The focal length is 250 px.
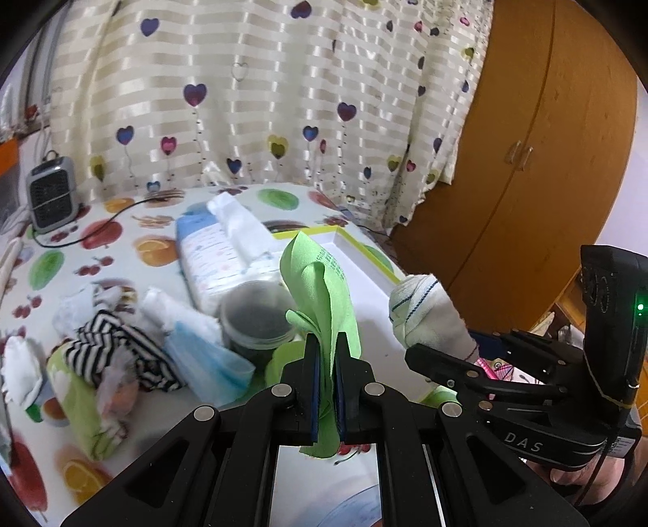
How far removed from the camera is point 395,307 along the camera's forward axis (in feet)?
0.535

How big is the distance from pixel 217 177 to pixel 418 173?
0.730 m

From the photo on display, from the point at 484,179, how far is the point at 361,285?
79.1cm

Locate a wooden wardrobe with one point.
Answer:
(527, 163)

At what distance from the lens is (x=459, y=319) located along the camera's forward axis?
14.6 centimetres

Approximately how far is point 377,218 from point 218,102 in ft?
2.525

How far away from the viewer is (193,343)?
184 mm

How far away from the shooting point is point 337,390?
8.0cm

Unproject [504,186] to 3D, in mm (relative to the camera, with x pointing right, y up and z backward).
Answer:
(666, 329, -700)

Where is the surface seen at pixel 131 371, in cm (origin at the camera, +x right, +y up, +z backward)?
(-14.8, -7.4, -13.9)

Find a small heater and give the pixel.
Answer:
[53, 195]

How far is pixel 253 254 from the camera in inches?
8.84

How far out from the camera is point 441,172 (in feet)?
2.910

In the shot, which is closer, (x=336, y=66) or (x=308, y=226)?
(x=308, y=226)

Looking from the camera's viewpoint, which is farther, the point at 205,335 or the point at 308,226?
the point at 308,226

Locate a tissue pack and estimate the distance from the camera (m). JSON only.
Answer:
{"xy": [219, 252], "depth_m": 0.231}

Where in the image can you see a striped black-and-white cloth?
(93, 350)

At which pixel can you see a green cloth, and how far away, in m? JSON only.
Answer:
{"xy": [325, 292], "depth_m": 0.116}

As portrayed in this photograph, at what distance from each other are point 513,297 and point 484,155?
0.557m

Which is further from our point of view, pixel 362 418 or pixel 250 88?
pixel 250 88

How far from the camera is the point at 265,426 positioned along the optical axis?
0.060m

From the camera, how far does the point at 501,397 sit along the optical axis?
9.1cm

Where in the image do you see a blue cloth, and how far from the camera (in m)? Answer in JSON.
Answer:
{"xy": [203, 357], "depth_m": 0.178}
